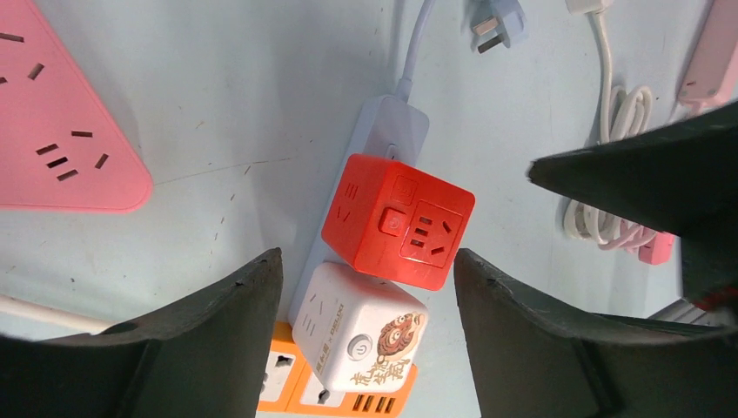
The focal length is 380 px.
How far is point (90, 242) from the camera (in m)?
0.20
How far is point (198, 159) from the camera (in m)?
0.22
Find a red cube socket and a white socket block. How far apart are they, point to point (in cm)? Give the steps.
Red cube socket: pixel (398, 213), depth ≈ 19.1 cm
White socket block: pixel (362, 320), depth ≈ 19.7 cm
Difference across the image ≈ 5.9 cm
Depth difference = 19.7 − 19.1 = 0.6 cm
Distance = √(difference across the image² + depth difference²) = √(5.9² + 0.6²) = 5.9 cm
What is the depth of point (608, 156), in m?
0.17
